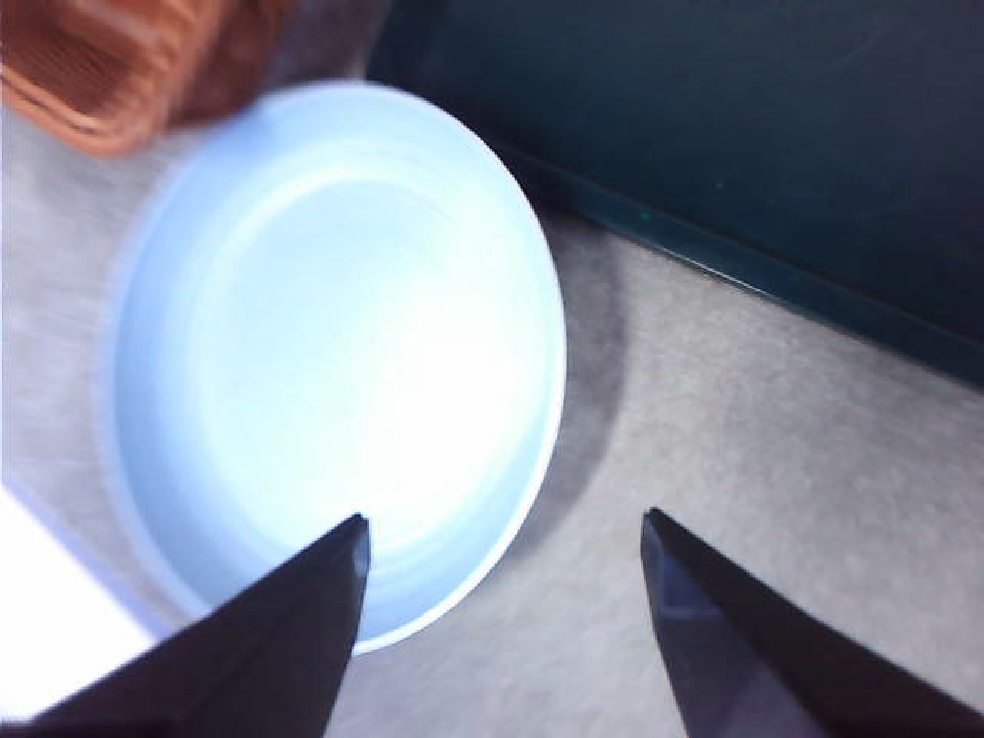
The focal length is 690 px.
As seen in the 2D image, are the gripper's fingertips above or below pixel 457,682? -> Above.
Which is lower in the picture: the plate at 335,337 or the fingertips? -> The fingertips.
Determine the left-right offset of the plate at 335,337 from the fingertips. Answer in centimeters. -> Left 6.6 cm.
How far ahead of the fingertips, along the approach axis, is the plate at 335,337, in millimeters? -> 153 mm.
